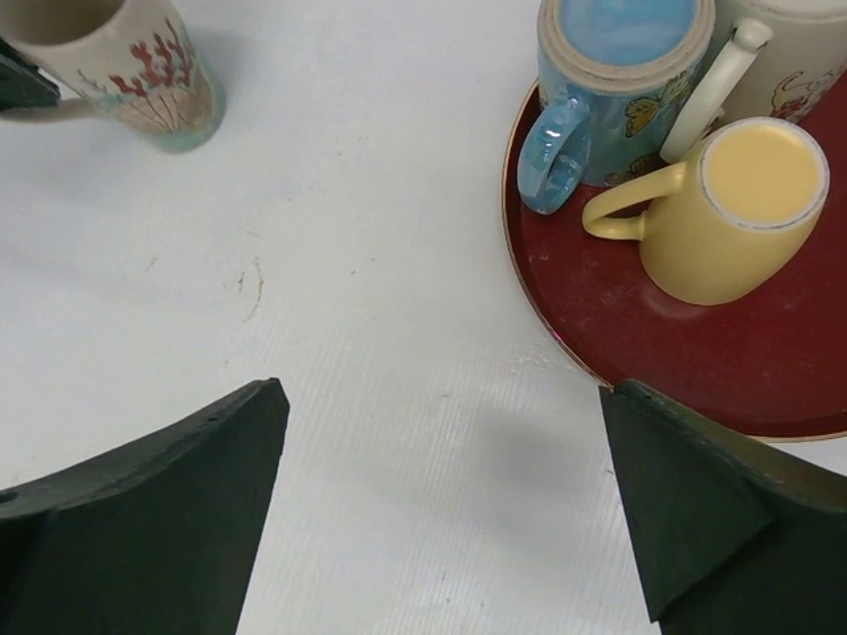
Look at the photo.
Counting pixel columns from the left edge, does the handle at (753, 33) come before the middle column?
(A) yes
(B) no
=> B
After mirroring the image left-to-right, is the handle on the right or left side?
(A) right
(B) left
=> B
